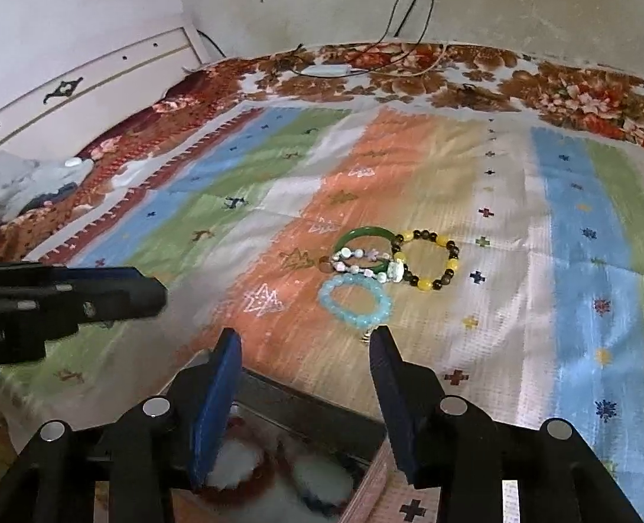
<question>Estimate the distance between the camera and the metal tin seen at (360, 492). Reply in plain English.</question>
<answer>It's roughly 15 cm from the lens.</answer>
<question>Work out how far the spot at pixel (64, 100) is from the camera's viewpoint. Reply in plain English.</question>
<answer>Approximately 78 cm.</answer>
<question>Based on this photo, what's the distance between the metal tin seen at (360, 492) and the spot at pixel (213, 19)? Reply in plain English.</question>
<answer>roughly 147 cm</answer>
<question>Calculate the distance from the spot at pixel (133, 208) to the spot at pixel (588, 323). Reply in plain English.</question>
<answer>Close to 65 cm.</answer>
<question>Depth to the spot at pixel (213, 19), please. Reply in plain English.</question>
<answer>The depth is 111 cm.</answer>
